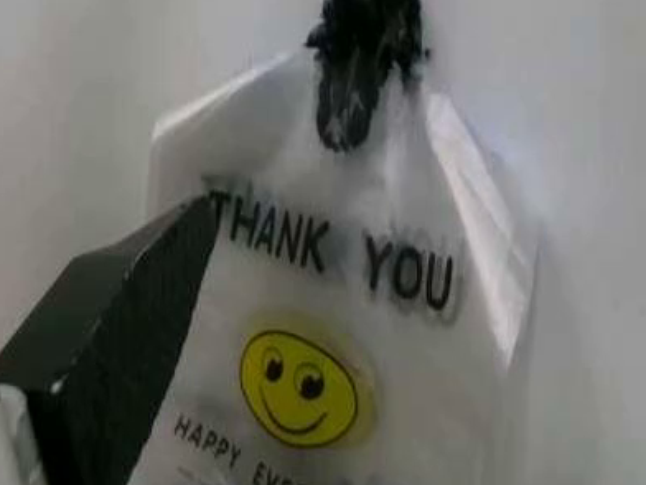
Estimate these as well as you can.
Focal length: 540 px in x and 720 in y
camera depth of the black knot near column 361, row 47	15.8 in
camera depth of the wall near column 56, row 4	24.3 in
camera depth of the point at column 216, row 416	17.5 in
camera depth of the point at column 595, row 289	14.3 in
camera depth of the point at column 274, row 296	16.8 in
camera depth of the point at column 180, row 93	21.0 in
